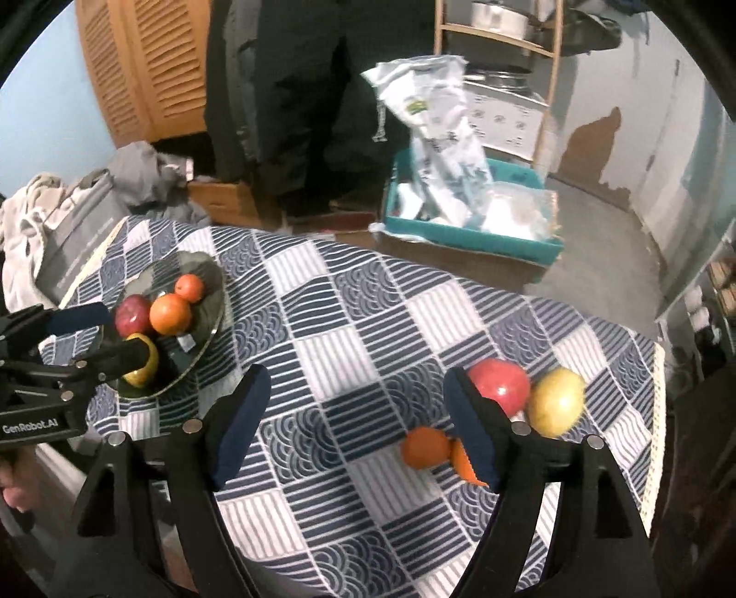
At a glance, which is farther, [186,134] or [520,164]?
[186,134]

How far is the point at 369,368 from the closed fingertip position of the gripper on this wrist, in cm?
18.7

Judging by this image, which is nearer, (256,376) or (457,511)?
(256,376)

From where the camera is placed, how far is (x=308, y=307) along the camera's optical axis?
0.34 meters

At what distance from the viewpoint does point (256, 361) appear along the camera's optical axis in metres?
0.29

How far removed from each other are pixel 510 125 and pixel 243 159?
0.66 meters

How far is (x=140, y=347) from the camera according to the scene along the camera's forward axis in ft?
0.41

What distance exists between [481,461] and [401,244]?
1.549 feet

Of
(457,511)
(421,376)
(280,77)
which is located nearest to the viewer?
(457,511)

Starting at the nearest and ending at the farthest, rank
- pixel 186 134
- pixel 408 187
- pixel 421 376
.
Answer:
1. pixel 421 376
2. pixel 408 187
3. pixel 186 134

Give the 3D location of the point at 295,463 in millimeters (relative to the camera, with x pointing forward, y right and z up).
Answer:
(246, -61, -167)

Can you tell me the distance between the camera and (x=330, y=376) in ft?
0.99

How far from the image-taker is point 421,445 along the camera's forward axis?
232mm

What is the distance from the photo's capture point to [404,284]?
1.168ft

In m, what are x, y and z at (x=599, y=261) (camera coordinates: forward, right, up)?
(0.859, 1.023, 0.150)

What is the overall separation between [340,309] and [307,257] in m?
0.09

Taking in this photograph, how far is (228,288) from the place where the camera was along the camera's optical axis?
38.8cm

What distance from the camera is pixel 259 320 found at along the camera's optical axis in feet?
1.11

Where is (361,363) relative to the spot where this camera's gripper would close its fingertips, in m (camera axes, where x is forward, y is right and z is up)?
(0.184, 0.005, -0.038)

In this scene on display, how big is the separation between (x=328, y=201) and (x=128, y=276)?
2.060 ft

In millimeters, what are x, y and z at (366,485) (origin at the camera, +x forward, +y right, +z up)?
(239, 10, -187)

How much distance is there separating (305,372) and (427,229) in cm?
31.8

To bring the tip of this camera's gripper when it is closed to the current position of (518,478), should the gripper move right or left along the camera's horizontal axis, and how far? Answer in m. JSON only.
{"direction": "right", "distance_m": 0.039}

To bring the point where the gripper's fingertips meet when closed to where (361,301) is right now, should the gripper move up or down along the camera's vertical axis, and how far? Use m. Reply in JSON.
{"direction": "up", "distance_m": 0.032}

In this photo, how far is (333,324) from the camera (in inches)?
13.16

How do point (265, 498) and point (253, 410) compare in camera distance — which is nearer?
point (253, 410)

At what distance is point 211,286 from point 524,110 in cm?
73.8
